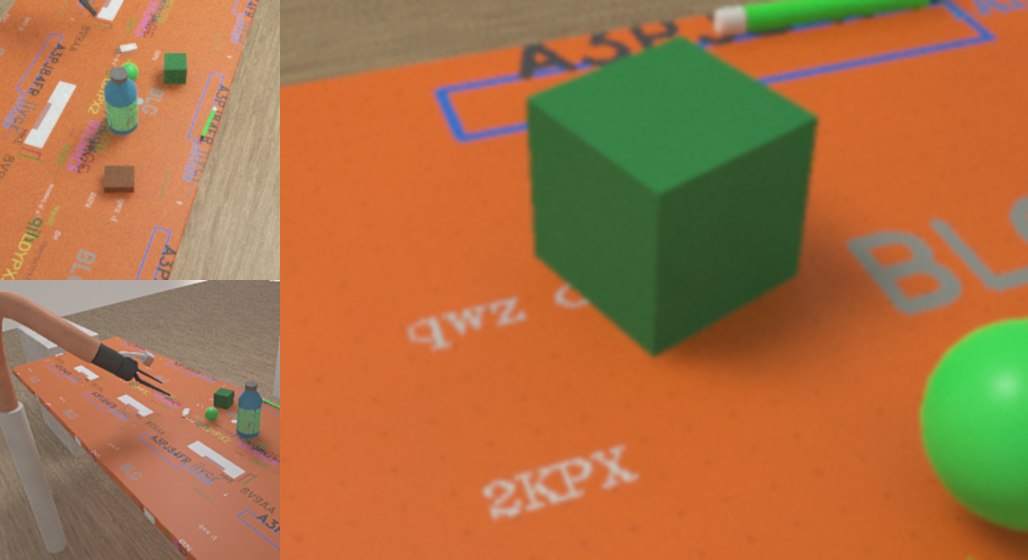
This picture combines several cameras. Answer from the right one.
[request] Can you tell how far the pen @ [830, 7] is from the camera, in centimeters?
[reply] 37.4 centimeters
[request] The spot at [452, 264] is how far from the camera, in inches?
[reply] 11.1 inches
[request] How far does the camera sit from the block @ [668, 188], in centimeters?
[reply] 23.0 centimeters
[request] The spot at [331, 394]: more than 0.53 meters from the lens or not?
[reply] No
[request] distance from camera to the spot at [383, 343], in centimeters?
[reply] 26.1 centimeters
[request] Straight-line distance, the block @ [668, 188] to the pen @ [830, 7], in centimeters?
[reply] 17.0 centimeters
